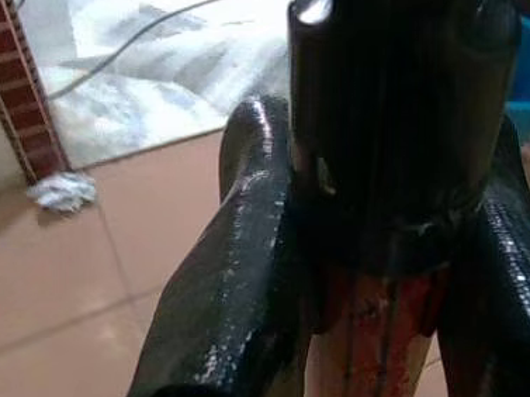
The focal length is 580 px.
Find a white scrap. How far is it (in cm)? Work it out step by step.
Position in the image: (59, 193)
Edges: (27, 192), (96, 192)
Span in the image = 96 - 27 = 69 px
Physical span ≈ 11.2 cm
Distance from the camera = focal length * physical span / span in the image = 580 * 11.2 / 69 = 94.1 cm
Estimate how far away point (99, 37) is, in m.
1.274
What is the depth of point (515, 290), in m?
0.061
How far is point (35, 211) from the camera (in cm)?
96.4
